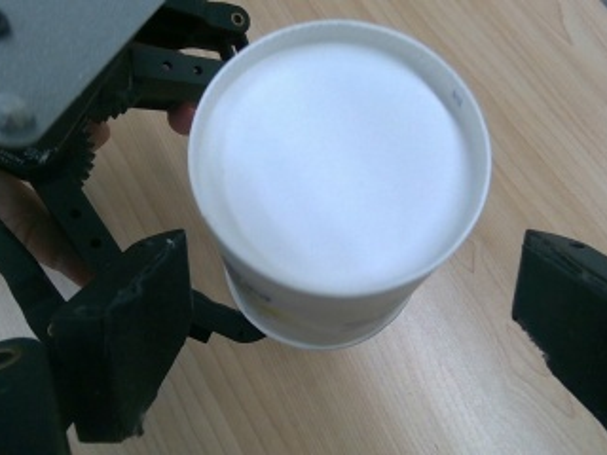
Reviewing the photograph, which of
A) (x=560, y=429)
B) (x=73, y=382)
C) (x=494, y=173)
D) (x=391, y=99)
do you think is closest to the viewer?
(x=73, y=382)

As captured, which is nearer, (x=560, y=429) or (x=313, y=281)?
(x=313, y=281)

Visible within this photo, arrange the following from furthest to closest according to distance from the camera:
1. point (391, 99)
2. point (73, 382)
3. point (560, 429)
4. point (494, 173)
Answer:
point (494, 173) → point (560, 429) → point (391, 99) → point (73, 382)

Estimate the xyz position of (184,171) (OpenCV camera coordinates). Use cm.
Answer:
(-7.8, -3.7, 27.4)

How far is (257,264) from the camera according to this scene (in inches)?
3.16

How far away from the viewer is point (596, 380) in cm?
7.2

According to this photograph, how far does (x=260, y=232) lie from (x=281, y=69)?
37mm

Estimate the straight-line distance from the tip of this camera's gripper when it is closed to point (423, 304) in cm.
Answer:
15.8

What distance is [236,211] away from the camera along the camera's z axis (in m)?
0.083

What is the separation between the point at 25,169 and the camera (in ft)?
0.386

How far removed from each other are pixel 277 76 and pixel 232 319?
90 millimetres

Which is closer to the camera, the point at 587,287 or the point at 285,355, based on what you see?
the point at 587,287

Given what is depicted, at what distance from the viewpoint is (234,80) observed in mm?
89

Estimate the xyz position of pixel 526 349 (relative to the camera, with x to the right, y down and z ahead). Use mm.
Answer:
(135, 74, 244)

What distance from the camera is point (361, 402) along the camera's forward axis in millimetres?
237

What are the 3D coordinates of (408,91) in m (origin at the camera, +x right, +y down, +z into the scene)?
(0.023, -0.030, 0.089)

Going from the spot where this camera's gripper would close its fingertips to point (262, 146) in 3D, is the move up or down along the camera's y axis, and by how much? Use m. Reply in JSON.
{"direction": "up", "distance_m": 0.023}

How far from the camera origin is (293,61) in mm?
91

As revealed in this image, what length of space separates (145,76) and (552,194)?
0.258 metres

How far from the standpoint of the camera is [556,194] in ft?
0.883

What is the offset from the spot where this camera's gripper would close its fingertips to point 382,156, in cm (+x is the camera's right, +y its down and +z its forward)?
(0.4, -2.1, -2.6)

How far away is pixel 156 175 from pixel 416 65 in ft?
0.722

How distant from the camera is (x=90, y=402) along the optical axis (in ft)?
0.216

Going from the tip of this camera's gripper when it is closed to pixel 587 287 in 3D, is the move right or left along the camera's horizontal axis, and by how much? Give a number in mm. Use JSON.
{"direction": "right", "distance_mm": 39}

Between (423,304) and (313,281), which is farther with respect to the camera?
(423,304)

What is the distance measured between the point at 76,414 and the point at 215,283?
18.9 centimetres

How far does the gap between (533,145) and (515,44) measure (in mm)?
81
